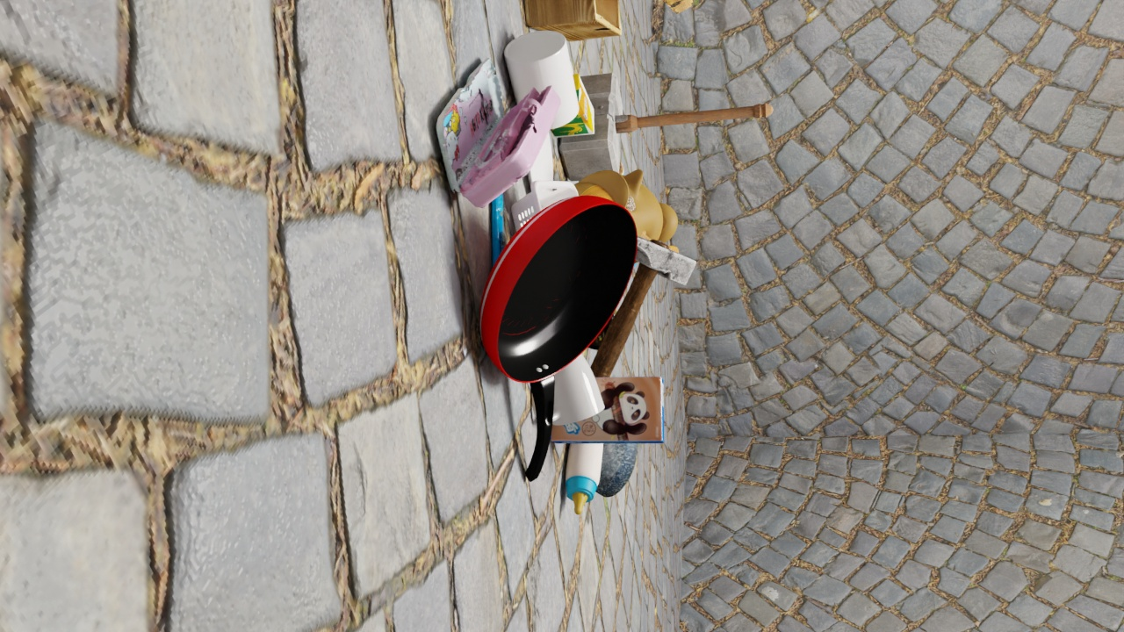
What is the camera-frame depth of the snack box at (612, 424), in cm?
109.0
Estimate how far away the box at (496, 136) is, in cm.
78.6
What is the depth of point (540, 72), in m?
0.940
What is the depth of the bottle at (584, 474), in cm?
116.5
